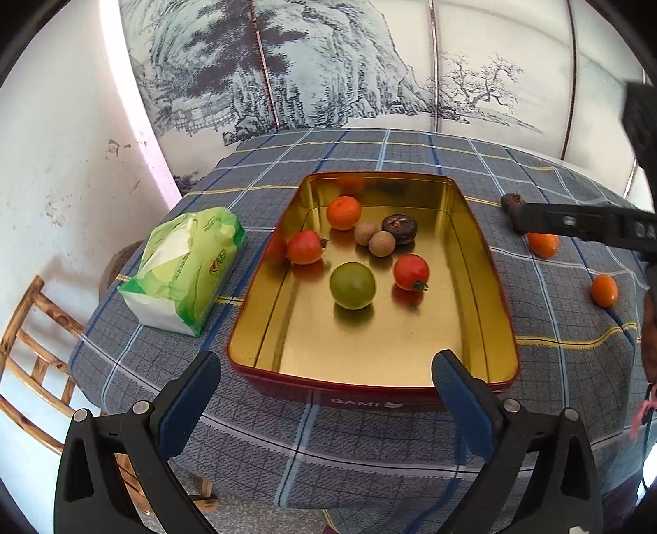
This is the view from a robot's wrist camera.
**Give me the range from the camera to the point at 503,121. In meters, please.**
0.551 meters or so.

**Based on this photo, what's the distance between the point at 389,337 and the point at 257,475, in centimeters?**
It's about 14.0 centimeters.

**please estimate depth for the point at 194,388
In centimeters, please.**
That's 7.5 centimeters.

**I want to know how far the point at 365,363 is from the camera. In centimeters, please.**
It's 17.2 centimeters away.

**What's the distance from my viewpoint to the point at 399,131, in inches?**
The camera is 21.8 inches from the point at 399,131.

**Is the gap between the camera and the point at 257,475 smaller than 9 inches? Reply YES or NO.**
YES.

